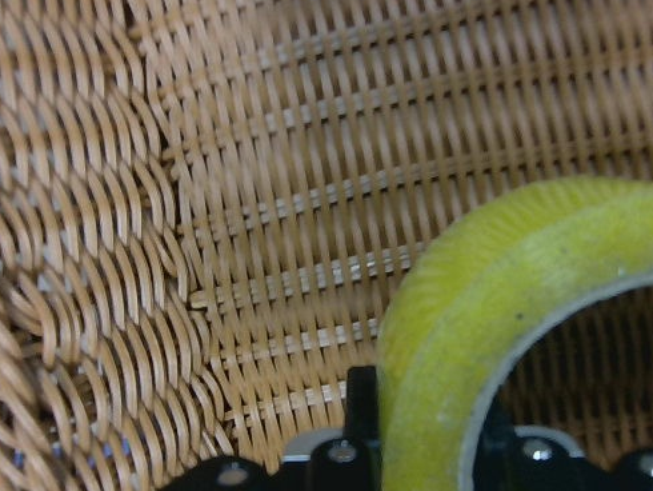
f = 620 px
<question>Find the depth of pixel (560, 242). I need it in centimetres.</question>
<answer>10.9</answer>
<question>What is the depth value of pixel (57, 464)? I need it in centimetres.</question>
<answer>17.0</answer>
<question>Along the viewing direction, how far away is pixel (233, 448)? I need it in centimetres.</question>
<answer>20.4</answer>
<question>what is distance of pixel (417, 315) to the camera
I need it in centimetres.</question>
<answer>12.6</answer>
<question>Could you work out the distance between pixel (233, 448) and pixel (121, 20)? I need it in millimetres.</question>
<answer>137</answer>
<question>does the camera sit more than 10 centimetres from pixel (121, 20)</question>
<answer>yes</answer>
